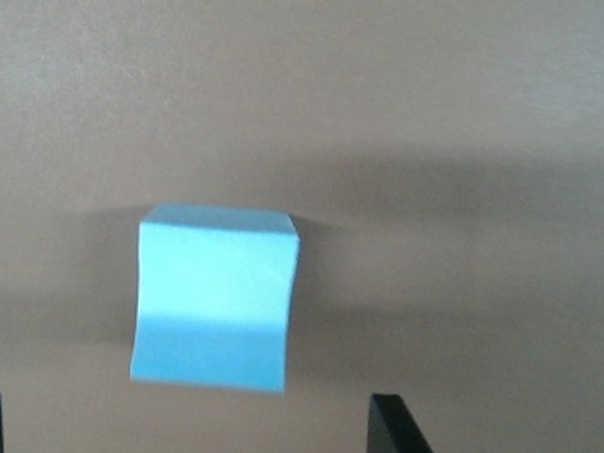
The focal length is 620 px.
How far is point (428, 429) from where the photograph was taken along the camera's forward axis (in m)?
0.31

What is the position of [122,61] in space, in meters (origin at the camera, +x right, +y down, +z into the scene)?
(-0.081, -0.074, 0.270)

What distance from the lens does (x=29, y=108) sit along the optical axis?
10.59 inches

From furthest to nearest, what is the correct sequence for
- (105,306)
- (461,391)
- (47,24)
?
(461,391) → (105,306) → (47,24)

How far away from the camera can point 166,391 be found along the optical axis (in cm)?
29.6

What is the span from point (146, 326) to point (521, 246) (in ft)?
0.58

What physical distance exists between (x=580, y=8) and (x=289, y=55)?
13.1 cm

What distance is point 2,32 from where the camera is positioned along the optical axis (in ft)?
0.86

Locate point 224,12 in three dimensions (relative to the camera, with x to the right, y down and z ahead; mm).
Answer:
(-35, -96, 272)

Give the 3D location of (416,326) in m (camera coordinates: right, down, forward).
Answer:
(0.053, 0.047, 0.303)

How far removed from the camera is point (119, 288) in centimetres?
28.6

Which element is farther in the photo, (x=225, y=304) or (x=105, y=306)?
(x=105, y=306)

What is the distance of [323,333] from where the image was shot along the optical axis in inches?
11.78

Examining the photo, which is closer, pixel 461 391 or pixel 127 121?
pixel 127 121

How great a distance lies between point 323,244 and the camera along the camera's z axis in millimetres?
293

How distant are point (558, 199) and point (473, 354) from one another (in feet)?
0.27

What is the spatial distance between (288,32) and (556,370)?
7.95 inches

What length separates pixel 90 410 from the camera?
0.962ft

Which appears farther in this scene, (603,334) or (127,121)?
(603,334)

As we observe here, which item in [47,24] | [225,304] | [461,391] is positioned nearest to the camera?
[225,304]

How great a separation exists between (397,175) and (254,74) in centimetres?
8.0

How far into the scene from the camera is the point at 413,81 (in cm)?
28.5

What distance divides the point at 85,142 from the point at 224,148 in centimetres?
6.3
